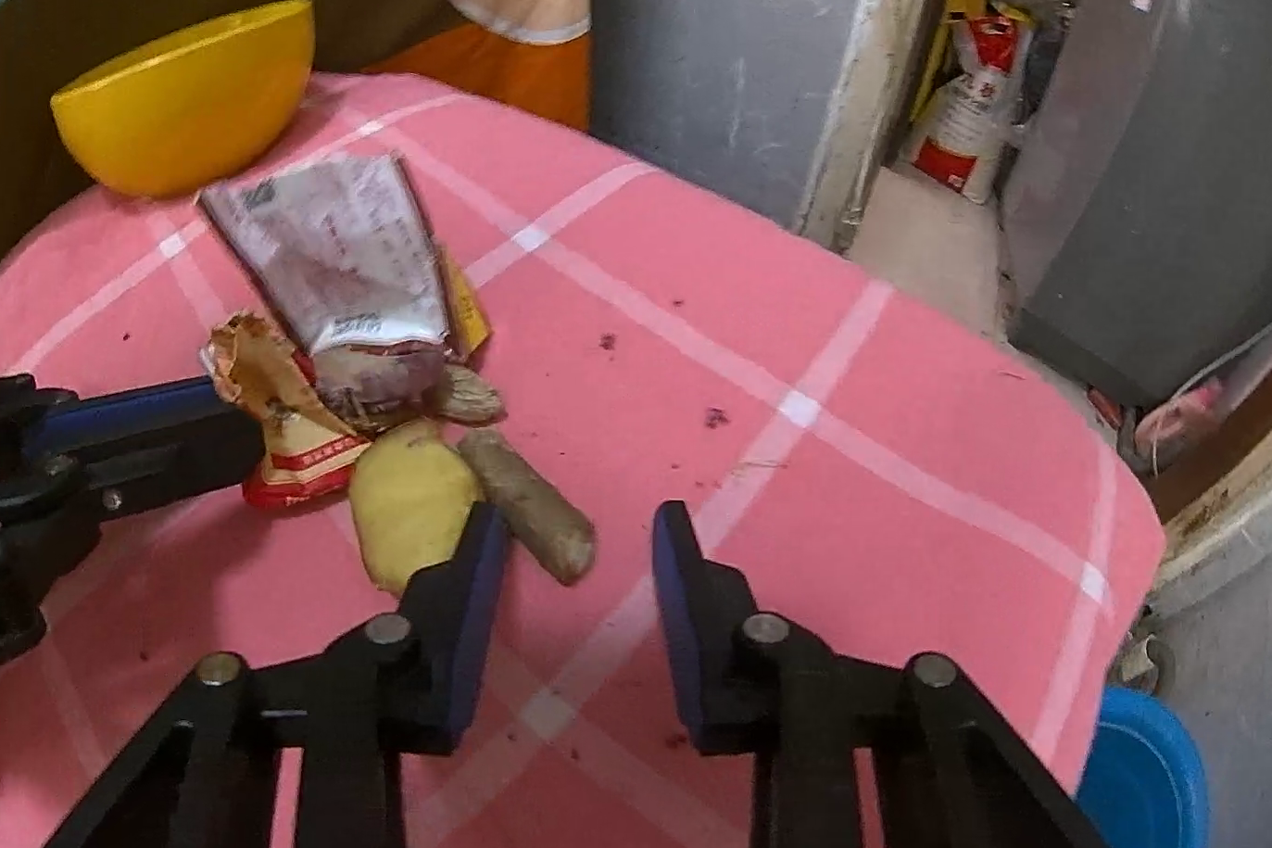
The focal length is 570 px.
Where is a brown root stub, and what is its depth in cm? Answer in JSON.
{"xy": [544, 520], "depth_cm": 11.8}
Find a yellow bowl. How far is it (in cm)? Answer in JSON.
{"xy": [183, 110], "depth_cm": 16.3}
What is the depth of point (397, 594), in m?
0.11
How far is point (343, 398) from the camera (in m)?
0.12
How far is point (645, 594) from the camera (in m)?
0.12
